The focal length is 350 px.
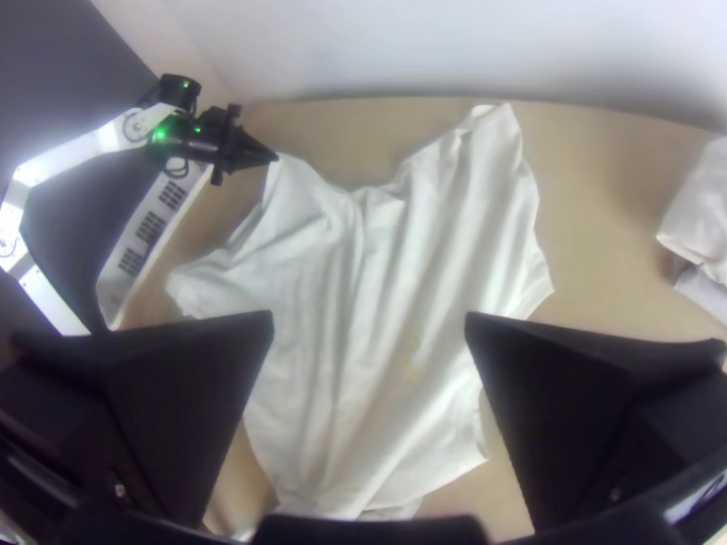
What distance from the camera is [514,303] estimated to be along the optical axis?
0.310 metres

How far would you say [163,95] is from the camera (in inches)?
16.14

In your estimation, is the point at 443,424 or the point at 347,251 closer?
the point at 443,424

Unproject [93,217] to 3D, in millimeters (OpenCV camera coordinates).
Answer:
(-1037, -173, 1020)

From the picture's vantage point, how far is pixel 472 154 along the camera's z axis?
432 millimetres

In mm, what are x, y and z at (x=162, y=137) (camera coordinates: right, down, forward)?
(-301, -190, 423)

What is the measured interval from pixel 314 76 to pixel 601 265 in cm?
78.4

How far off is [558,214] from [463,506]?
32.4cm

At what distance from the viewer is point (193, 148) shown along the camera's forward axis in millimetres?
456

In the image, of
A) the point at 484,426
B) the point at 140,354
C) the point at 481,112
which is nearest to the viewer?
the point at 140,354

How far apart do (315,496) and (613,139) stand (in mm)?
550

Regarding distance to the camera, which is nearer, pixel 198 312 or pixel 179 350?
pixel 179 350

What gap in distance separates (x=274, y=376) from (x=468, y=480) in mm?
266

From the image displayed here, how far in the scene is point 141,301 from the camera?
2.255 ft

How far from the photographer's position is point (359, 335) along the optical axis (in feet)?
1.219

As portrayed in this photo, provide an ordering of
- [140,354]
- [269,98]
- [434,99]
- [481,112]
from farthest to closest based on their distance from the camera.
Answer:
1. [269,98]
2. [434,99]
3. [481,112]
4. [140,354]

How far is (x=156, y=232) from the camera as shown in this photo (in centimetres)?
106.0

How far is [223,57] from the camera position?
0.858 meters

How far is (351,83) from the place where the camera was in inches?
29.19

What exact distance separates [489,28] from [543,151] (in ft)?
0.860

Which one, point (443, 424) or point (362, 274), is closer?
point (443, 424)

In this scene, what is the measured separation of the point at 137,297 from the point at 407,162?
0.686m

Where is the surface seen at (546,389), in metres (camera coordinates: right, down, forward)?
(0.041, 0.028, 0.068)
